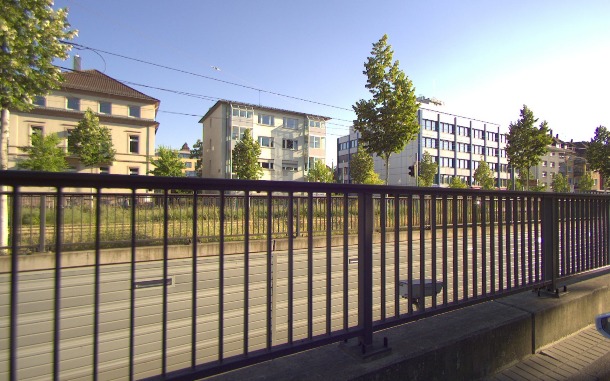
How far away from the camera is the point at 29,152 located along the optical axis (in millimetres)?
26719

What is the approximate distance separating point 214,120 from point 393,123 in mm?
37250

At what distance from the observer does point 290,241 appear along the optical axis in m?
7.53

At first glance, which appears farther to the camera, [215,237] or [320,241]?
[320,241]

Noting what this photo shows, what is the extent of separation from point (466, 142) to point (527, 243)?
238 feet

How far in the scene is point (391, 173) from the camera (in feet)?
213

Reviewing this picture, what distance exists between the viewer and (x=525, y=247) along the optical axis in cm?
303

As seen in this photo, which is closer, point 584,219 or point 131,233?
point 584,219

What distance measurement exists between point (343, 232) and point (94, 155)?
55.9ft

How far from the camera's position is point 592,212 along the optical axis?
3.84 metres

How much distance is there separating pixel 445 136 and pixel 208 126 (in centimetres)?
4559

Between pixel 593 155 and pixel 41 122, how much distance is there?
157ft

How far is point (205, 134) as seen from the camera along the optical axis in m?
48.2

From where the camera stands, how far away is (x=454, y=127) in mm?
64336

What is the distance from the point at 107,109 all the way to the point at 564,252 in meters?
46.5

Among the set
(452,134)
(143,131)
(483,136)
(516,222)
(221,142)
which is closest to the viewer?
(516,222)

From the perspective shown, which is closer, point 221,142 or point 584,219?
point 584,219

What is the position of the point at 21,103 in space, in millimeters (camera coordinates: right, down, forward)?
(-5799, -1735, 6354)

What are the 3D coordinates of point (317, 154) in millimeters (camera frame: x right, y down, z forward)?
(1465, -5530, 46531)

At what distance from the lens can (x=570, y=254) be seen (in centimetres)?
354

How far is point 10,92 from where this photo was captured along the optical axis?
6.08 metres

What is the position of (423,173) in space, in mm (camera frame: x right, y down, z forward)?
(12217, -1904, 32784)

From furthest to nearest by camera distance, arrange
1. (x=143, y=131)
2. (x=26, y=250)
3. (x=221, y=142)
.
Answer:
(x=221, y=142), (x=143, y=131), (x=26, y=250)
